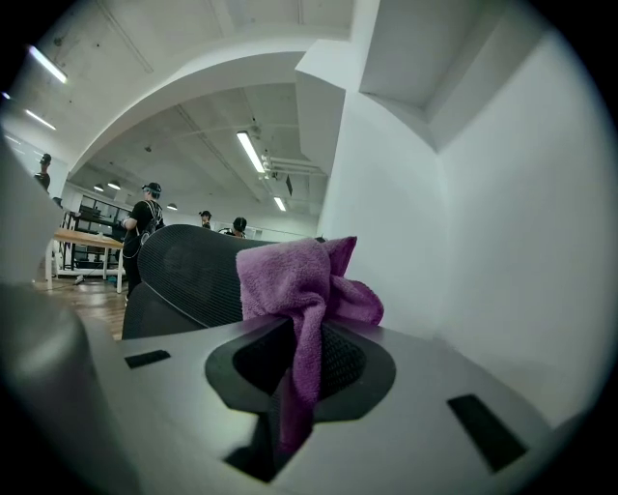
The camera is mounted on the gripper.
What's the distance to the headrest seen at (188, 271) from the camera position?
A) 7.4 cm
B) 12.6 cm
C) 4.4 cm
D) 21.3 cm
D
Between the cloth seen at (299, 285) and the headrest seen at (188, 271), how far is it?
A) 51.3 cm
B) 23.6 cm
B
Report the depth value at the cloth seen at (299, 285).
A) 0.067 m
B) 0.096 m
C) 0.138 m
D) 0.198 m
B
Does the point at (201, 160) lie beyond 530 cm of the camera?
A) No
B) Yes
A
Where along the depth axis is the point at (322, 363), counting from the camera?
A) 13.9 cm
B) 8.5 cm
B
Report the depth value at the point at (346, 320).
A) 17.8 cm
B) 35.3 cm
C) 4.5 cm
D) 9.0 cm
D
